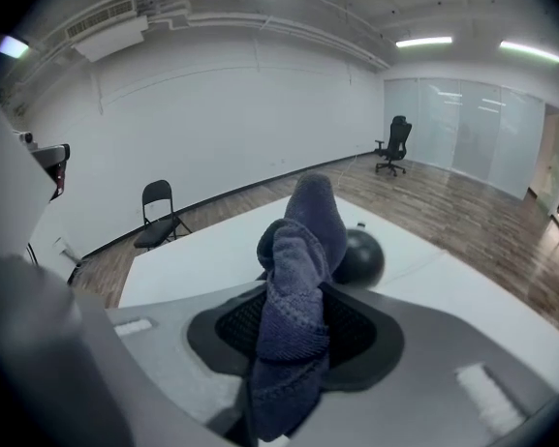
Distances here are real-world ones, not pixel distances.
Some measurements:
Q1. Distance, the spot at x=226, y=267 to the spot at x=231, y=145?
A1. 241.4 cm

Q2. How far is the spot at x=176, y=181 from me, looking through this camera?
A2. 207.5 cm

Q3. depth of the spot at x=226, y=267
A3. 25.8 cm

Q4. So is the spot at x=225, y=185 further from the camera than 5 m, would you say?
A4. No

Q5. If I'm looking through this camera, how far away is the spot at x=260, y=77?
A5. 171.9 cm

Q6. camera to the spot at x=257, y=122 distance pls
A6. 210.5 cm

